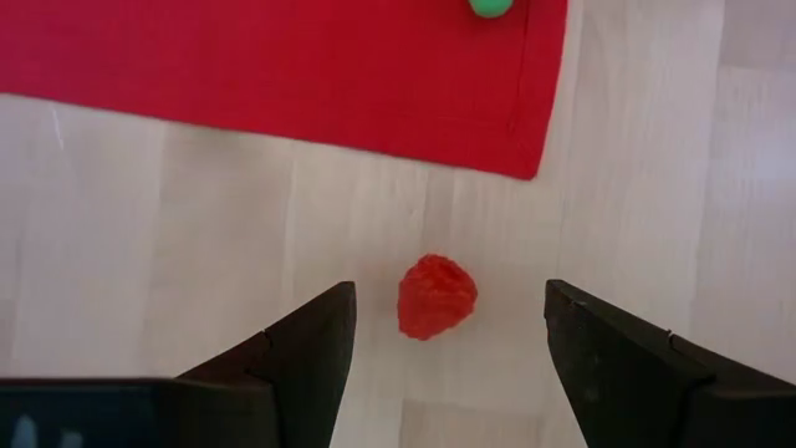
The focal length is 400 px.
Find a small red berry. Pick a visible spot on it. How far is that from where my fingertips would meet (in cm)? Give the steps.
Where the fingertips would meet: pixel (439, 299), depth ≈ 11.0 cm
Small red berry: pixel (437, 296), depth ≈ 11.1 cm
Forward = object depth − fingertip depth = 11.1 − 11.0 = 0.1 cm
Right of the fingertips ≈ 0.0 cm
Down from the fingertips ≈ 0.0 cm
Total distance = √(forward² + right² + down²) = √(0.1² + 0.0² + 0.0²) = 0.1 cm
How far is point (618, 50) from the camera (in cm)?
12.2
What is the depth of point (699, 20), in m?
0.122
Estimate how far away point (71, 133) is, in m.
0.127
